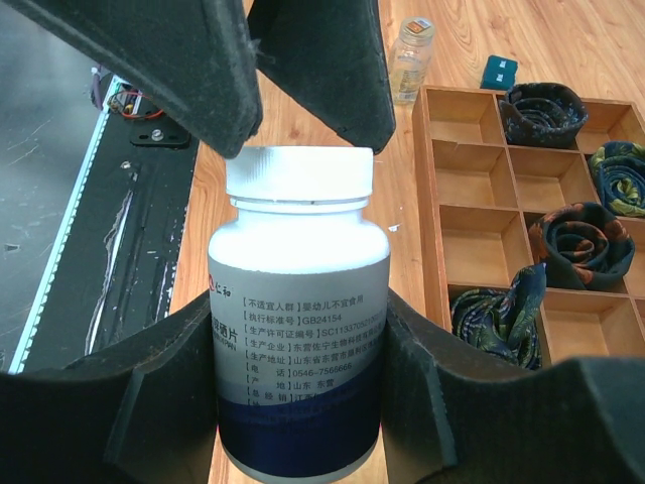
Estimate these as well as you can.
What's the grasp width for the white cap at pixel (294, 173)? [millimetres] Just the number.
12

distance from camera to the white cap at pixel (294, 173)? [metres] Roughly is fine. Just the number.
0.09

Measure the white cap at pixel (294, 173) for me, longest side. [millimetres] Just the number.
35

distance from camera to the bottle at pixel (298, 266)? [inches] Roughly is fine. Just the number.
3

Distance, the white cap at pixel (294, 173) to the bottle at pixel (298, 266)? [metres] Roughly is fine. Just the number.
0.02

